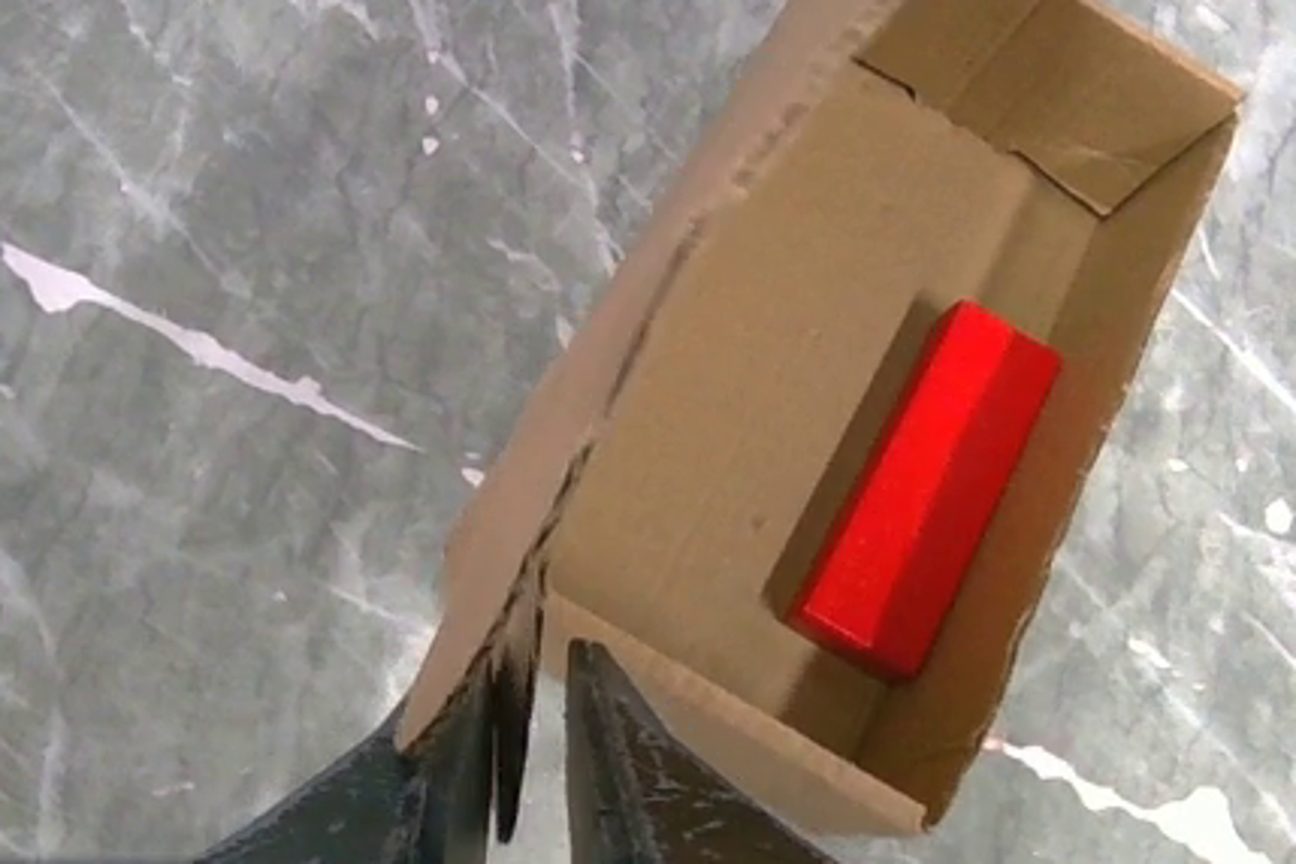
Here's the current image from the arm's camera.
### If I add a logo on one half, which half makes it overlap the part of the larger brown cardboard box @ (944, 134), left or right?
right

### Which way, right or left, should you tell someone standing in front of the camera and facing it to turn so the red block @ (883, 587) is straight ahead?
left

